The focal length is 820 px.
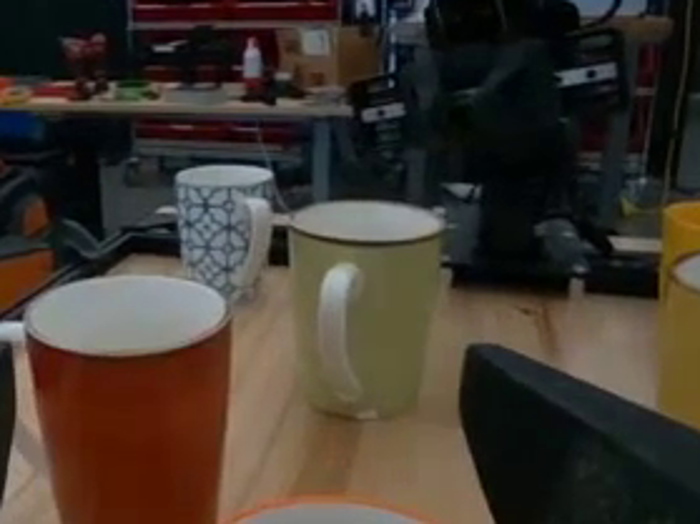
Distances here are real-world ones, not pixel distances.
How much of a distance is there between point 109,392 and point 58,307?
2.44 inches

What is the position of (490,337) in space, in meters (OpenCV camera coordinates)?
(0.101, 0.057, 0.647)

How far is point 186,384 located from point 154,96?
10.103ft

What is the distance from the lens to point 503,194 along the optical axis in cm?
74.8

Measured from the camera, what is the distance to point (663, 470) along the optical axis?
0.256 feet

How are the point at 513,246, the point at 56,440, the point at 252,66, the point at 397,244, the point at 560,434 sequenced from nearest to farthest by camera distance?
the point at 560,434
the point at 56,440
the point at 397,244
the point at 513,246
the point at 252,66

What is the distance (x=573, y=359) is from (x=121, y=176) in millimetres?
4553

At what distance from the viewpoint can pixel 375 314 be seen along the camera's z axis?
484mm

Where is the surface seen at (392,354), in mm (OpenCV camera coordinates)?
(23, 55, 500)

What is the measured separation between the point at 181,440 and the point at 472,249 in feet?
1.56

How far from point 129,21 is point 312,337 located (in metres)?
3.55

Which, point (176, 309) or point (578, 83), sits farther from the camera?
point (578, 83)

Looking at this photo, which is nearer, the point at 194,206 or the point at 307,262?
the point at 307,262

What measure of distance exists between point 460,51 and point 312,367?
25.1cm

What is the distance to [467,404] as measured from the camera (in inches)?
4.47

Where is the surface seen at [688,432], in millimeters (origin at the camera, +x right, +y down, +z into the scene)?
(32, 17, 87)

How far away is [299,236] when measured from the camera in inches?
19.40

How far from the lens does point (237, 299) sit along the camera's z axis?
696 mm

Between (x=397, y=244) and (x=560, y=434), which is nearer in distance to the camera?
(x=560, y=434)

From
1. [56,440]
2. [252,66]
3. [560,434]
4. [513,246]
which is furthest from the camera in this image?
[252,66]

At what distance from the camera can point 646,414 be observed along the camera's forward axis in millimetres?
92

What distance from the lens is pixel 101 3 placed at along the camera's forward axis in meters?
4.04

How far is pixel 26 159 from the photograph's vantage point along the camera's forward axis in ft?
8.72
